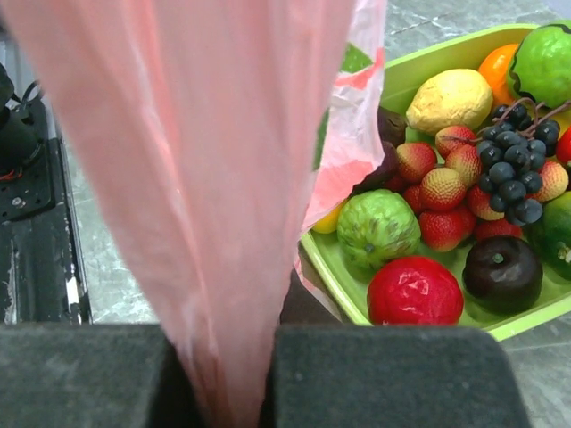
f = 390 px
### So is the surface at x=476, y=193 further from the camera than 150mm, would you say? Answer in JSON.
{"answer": true}

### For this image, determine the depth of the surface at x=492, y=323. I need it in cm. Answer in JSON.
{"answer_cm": 32.4}

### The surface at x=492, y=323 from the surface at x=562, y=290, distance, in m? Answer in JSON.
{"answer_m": 0.071}

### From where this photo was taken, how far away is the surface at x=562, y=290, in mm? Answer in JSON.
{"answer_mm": 332}

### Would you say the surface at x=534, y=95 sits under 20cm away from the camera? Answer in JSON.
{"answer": false}

